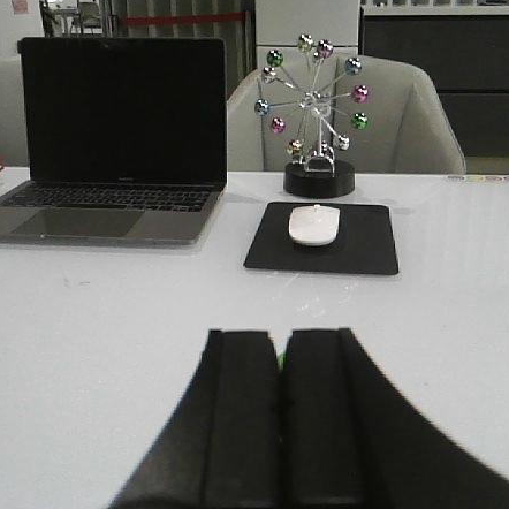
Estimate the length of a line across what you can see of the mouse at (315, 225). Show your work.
True size ≈ 5.7 cm
Edge pixels: (289, 225), (339, 225)
Size in the image = 339 − 289 = 50 px
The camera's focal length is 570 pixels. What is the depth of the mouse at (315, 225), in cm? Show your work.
Depth = focal length × true size / size in the image = 570 × 5.7 / 50 = 65.0 cm
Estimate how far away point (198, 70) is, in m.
0.80
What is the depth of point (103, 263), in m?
0.62
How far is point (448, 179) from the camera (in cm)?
87.7
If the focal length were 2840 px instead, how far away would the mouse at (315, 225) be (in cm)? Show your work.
Depth = focal length × true size / size in the image = 2840 × 5.7 / 50 = 323.8 cm
